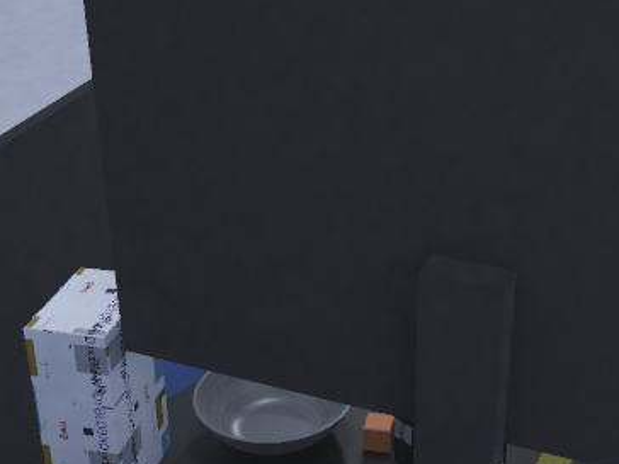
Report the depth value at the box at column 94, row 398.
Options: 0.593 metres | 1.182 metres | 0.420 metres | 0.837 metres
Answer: 0.837 metres
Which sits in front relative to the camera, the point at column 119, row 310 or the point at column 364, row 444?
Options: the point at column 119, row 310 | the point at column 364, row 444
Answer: the point at column 119, row 310
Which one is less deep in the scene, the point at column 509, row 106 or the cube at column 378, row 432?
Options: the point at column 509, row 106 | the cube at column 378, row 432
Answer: the point at column 509, row 106
